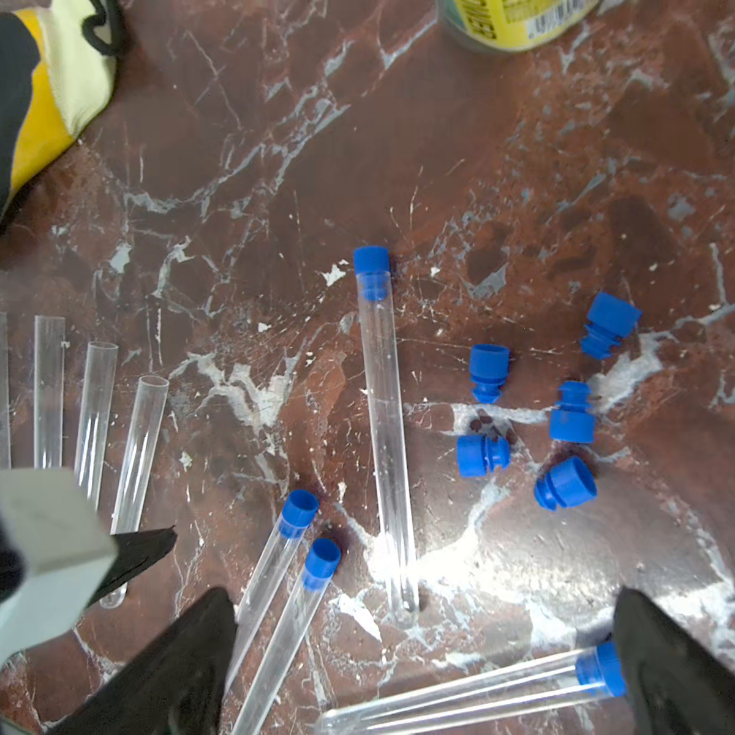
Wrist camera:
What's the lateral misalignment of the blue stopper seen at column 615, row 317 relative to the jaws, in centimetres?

6.6 centimetres right

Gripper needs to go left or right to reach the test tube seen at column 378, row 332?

left

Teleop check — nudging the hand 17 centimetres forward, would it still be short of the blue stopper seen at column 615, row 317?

no

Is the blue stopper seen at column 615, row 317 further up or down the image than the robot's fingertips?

up

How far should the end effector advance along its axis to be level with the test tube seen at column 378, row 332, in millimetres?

111 millimetres

